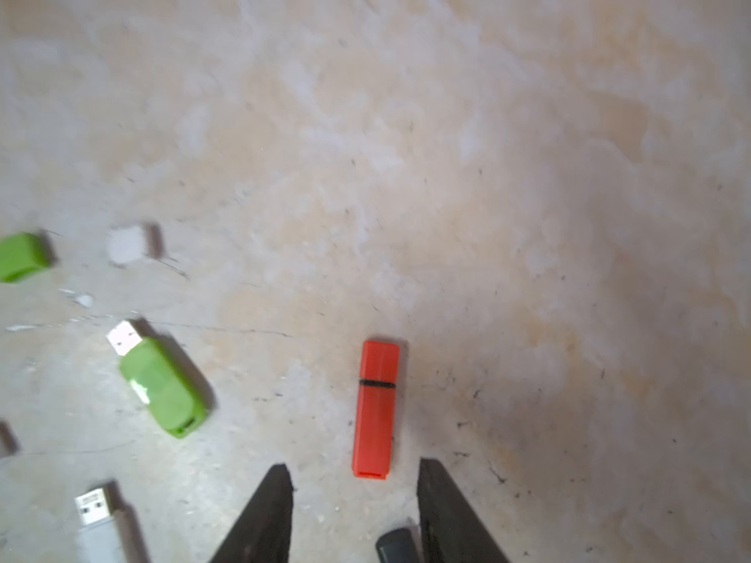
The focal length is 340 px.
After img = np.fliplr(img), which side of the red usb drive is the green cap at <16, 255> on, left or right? Right
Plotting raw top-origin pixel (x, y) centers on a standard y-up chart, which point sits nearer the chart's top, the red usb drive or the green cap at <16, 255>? The red usb drive
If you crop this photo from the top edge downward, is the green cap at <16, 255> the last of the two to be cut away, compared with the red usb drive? No
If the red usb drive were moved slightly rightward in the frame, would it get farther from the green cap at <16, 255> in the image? Yes
